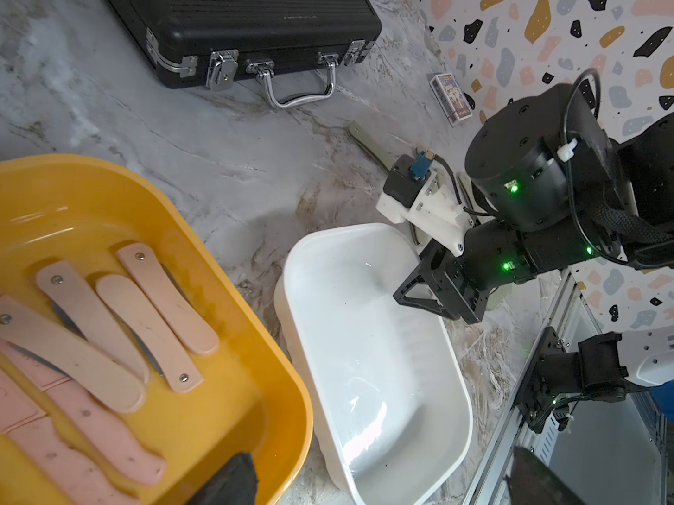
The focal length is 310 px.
how much do we translate the arm in the plane perpendicular to the gripper's axis to target the yellow tub @ (28, 211)
I need it in millimeters. Digits only. Use signs: + is right and down.
(-226, -40)

Work out where to send the fingers, relative to themselves, to reach the black briefcase @ (213, 42). I need it in millimeters. Digits only. Use signs: + is right and down and forward.
(-148, -145, 273)

Find: distance between gripper tips and the white tub @ (374, 359). I need it in millimeters. Digits only.
260

